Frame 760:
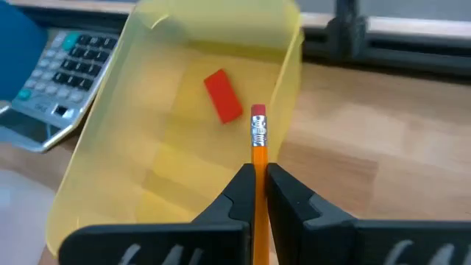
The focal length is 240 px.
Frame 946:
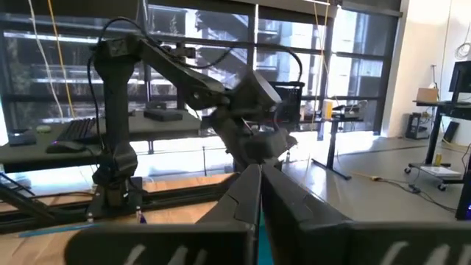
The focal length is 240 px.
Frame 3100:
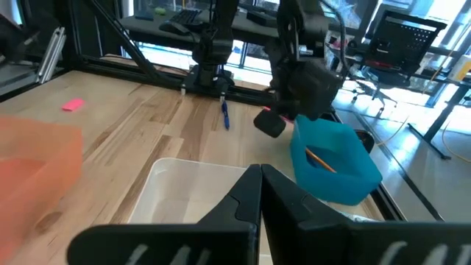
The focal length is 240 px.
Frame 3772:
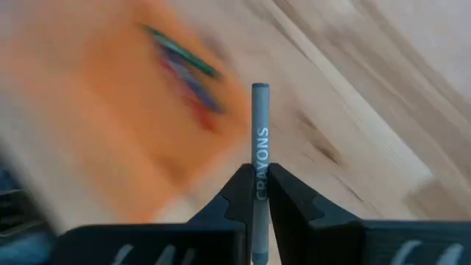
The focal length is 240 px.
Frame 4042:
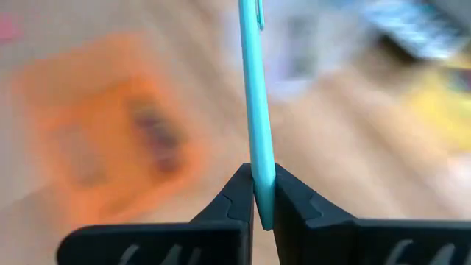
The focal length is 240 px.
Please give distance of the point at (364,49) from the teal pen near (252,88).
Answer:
About 35.4 cm
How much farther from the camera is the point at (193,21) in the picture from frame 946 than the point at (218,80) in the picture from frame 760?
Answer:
308.4 cm
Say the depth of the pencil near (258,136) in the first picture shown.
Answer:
About 10.2 cm
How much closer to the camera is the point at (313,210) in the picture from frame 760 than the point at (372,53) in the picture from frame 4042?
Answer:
30.8 cm
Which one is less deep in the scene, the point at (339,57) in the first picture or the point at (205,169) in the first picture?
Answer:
The point at (339,57) in the first picture
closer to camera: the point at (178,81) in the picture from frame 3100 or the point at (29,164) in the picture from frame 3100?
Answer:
The point at (29,164) in the picture from frame 3100
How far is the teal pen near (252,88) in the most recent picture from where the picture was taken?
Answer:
About 9.7 cm
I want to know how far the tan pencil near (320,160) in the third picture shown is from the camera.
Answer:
About 49.7 cm
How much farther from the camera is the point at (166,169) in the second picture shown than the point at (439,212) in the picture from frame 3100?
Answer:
112.9 cm
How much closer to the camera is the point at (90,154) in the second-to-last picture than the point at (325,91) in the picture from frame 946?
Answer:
387.3 cm
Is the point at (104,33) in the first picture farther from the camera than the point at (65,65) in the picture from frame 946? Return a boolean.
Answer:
False
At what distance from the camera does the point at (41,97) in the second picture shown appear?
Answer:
About 281.0 cm
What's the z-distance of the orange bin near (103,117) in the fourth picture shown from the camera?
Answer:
About 23.9 cm
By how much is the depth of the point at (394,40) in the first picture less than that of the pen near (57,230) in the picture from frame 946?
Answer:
38.2 cm
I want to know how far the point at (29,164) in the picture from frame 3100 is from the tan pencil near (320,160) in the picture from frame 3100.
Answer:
About 49.9 cm
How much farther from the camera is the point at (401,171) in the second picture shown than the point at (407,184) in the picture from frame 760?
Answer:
304.4 cm
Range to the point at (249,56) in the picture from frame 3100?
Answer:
About 345.9 cm
